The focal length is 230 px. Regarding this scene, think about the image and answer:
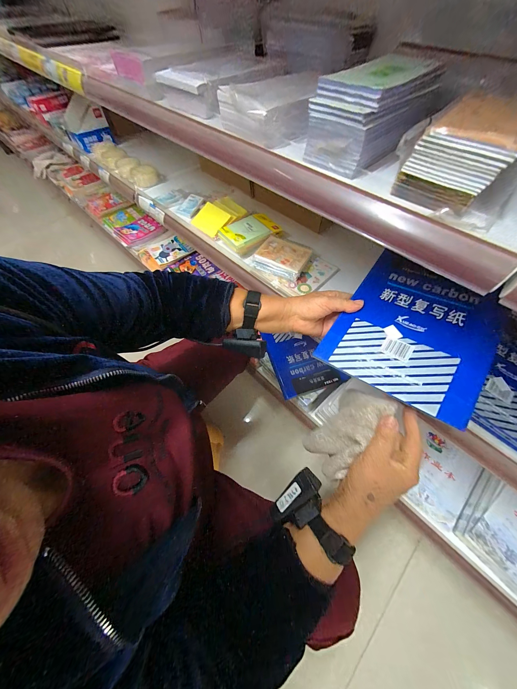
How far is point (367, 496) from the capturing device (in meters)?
0.26

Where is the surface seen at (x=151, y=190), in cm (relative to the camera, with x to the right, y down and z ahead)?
(-36.2, -52.1, 77.3)

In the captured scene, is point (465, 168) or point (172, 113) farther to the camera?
point (172, 113)

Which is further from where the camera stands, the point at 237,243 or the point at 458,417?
the point at 237,243

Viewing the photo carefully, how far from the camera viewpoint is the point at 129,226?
1.12 metres

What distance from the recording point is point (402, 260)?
38.2cm

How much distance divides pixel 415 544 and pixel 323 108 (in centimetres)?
101.1

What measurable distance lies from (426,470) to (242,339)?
2.015ft

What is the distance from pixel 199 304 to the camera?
0.35 meters

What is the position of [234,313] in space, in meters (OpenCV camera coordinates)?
(-0.039, -0.050, 0.365)

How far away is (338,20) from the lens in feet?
1.31

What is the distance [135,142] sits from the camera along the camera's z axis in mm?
866

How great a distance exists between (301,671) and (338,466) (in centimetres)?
72.5

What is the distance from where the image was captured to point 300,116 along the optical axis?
0.31 m

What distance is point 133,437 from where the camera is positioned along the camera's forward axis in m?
0.24

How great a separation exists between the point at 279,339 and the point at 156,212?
55.3cm

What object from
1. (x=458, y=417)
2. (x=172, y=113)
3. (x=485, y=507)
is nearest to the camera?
(x=458, y=417)

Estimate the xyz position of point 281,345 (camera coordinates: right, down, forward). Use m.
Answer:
(0.070, 0.004, 0.685)

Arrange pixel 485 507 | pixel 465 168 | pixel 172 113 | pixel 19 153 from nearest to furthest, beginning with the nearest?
pixel 465 168, pixel 172 113, pixel 485 507, pixel 19 153

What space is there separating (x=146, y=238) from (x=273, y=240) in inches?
30.79

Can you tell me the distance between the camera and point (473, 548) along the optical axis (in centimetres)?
51.7

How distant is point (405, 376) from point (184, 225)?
0.65 meters

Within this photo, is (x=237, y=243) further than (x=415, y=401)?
Yes
